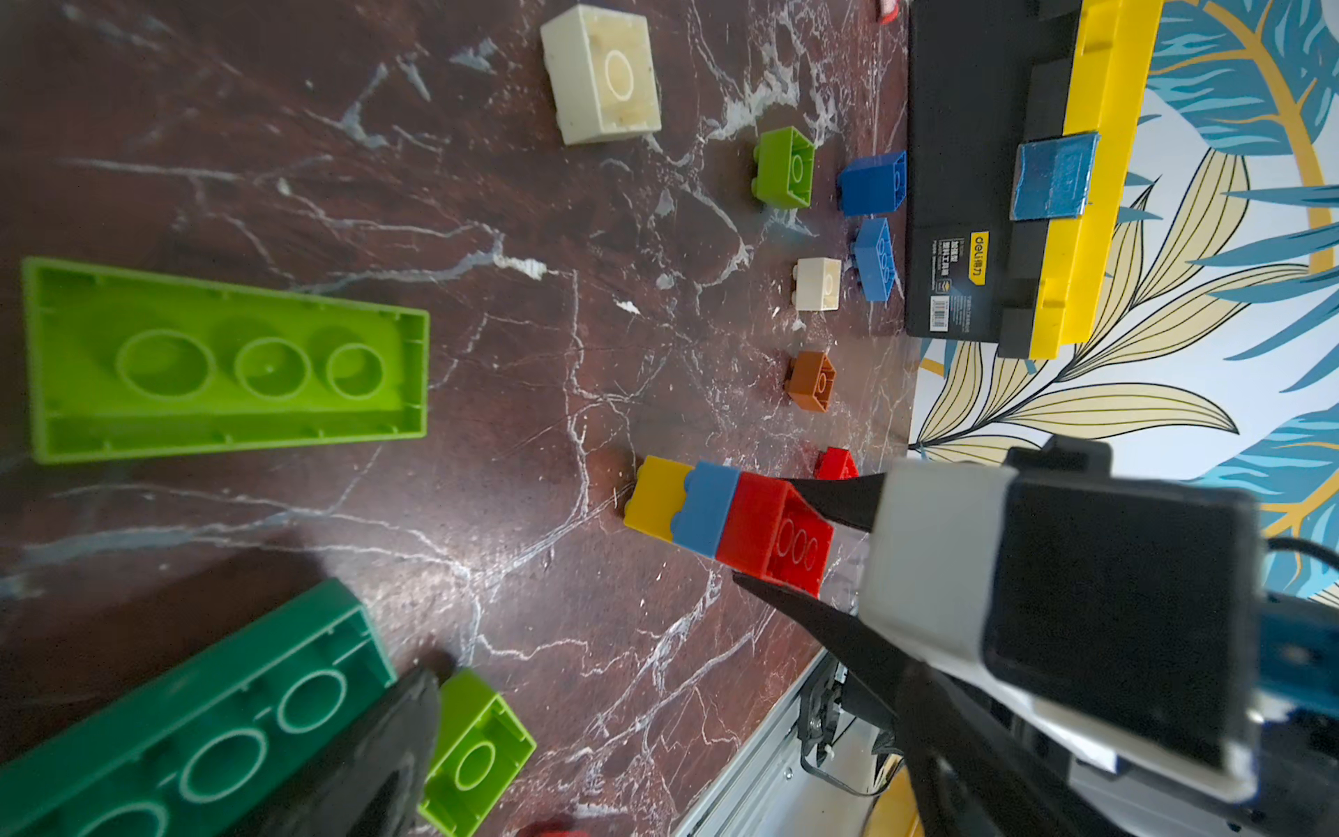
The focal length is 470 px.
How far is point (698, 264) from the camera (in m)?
0.24
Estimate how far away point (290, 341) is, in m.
0.11
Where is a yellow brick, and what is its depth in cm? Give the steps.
Location: (657, 501)
Endpoints: (646, 533), (670, 460)
Apparent size = √((670 - 646)² + (533 - 460)²) = 77 px
Physical size ≈ 3.2 cm
Depth = focal length · physical size / apparent size = 470 · 3.2 / 77 = 19.5 cm
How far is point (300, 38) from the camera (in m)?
0.11
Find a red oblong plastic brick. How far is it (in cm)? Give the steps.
Location: (778, 536)
Endpoints: (765, 579), (793, 489)
Apparent size = √((793 - 765)² + (579 - 489)²) = 94 px
Physical size ≈ 3.1 cm
Depth = focal length · physical size / apparent size = 470 · 3.1 / 94 = 15.5 cm
